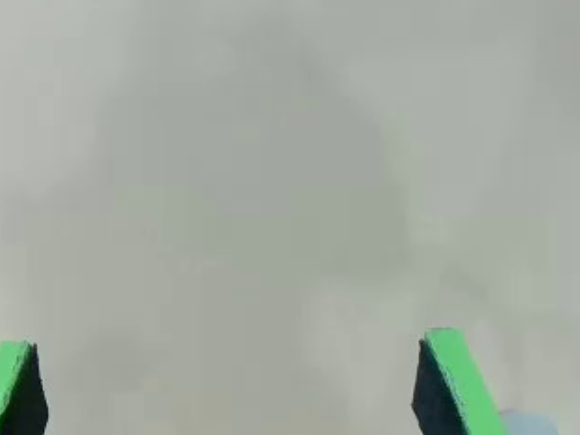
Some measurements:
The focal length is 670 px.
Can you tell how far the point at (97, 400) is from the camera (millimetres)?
I'd say 253 mm.
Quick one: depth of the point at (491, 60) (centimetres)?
25.6 cm or so.
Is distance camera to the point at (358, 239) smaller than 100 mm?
no
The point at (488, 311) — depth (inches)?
It's 9.9 in away.
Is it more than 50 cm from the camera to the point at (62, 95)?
no
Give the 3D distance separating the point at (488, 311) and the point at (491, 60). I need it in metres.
Looks like 0.099 m.
